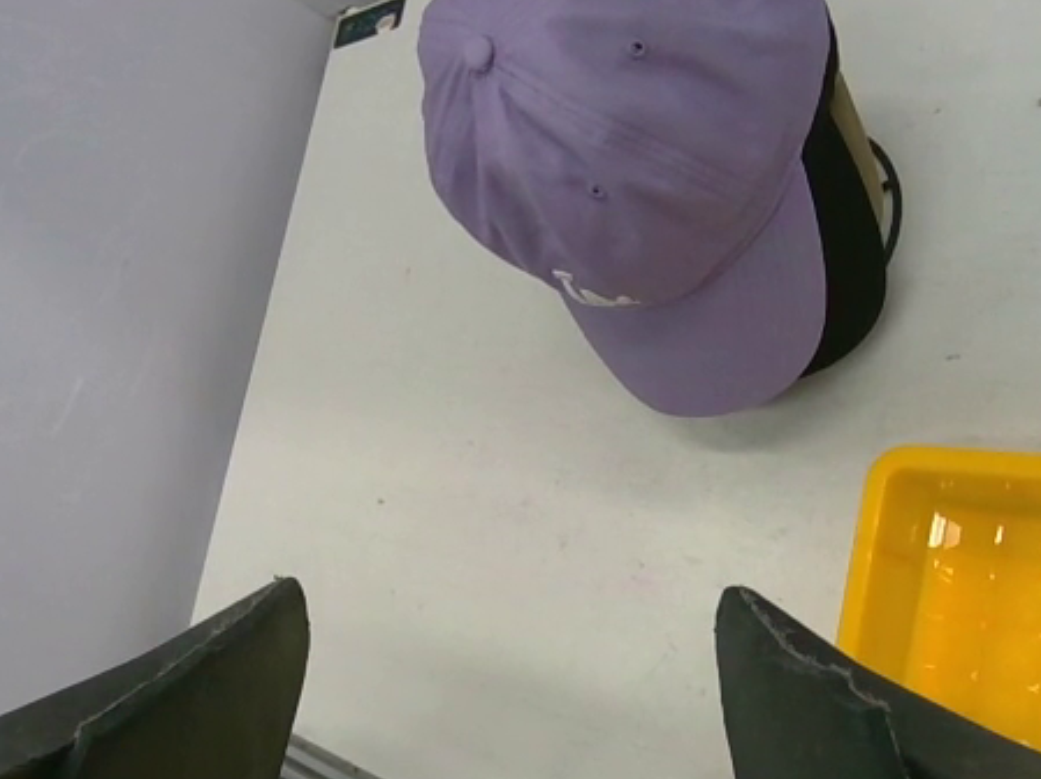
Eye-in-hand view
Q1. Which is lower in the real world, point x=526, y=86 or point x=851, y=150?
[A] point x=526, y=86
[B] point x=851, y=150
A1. [B] point x=851, y=150

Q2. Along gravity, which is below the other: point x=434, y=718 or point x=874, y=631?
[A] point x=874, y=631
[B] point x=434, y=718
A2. [B] point x=434, y=718

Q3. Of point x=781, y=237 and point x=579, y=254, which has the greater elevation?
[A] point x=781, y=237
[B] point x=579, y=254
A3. [B] point x=579, y=254

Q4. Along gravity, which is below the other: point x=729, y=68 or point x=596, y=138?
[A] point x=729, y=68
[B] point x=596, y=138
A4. [A] point x=729, y=68

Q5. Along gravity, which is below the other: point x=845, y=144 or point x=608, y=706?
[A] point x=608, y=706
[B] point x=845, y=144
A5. [A] point x=608, y=706

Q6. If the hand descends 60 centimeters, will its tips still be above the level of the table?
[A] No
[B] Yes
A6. [A] No

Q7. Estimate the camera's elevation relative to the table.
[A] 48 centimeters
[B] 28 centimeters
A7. [A] 48 centimeters

